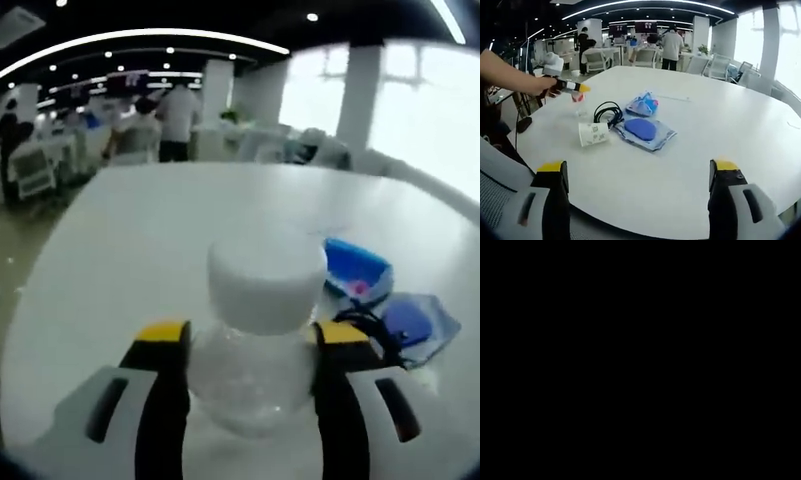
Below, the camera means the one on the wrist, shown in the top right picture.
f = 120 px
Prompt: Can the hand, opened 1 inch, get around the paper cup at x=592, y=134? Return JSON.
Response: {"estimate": false}

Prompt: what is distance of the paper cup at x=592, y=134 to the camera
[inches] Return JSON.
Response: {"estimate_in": 12.3}

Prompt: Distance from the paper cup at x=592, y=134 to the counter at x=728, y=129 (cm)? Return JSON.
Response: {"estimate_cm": 48.4}

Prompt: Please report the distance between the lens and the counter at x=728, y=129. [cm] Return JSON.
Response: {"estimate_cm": 38.3}

